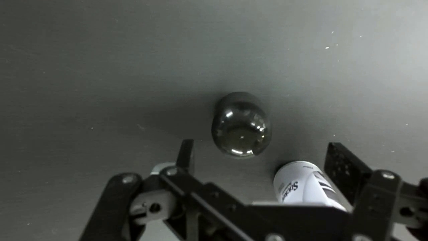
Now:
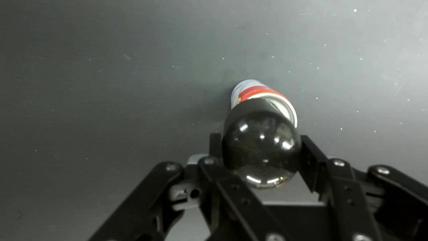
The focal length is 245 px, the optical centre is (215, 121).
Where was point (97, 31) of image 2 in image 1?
[101, 94]
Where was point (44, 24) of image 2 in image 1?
[31, 82]
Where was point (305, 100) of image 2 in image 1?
hidden
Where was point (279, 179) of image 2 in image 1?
moved
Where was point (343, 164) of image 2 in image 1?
on the gripper
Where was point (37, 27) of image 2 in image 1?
[22, 87]
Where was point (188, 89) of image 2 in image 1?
[219, 168]
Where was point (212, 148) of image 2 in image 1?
on the gripper
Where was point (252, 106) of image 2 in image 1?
moved
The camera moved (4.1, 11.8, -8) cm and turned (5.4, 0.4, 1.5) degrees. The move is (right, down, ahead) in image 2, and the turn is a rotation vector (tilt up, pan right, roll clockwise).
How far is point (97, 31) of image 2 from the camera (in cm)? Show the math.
Match in image 1: (101, 94)
Lens distortion: small
With the camera's turn undone = (101, 94) rotated by (-5.4, -0.4, -1.5) degrees = (99, 120)
Parallax in y = 120 - 31 = 89 px
Pixels from centre = 120 - 121 = -1 px
Depth = (focal length * move down - pixels from centre * move ahead) / parallax = (245 * 11.8 - (-1) * (-8)) / 89 = (2891 - 8) / 89 = 2883 / 89 = 32.4 cm
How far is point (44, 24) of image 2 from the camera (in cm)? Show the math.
Match in image 1: (31, 82)
Lens distortion: small
With the camera's turn undone = (31, 82) rotated by (-5.4, -0.4, -1.5) degrees = (29, 110)
Parallax in y = 110 - 24 = 86 px
Pixels from centre = 110 - 121 = -11 px
Depth = (focal length * move down - pixels from centre * move ahead) / parallax = (245 * 11.8 - (-11) * (-8)) / 86 = (2891 - 88) / 86 = 2803 / 86 = 32.6 cm
